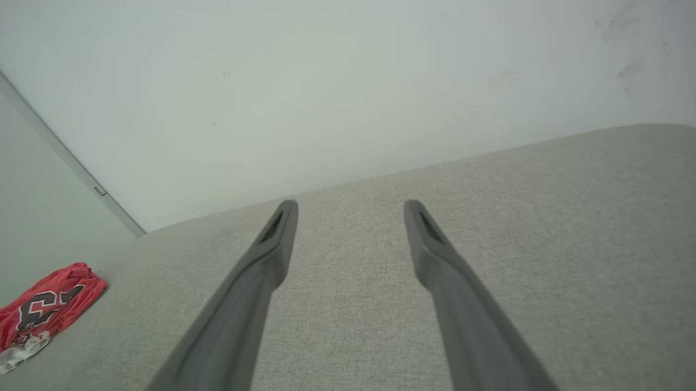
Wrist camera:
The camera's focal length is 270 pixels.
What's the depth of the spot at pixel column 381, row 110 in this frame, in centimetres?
~55.7 centimeters

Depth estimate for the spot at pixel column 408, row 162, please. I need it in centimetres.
~60.8 centimeters

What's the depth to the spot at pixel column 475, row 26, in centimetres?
~45.0 centimeters

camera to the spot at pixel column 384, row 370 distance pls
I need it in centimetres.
~19.0 centimeters

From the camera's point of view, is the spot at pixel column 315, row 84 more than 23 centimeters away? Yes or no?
yes

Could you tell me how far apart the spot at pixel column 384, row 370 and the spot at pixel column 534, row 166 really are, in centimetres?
~30.0 centimeters

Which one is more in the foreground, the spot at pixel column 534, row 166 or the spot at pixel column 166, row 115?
the spot at pixel column 534, row 166

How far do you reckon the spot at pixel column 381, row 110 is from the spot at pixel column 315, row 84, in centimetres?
~14.9 centimeters

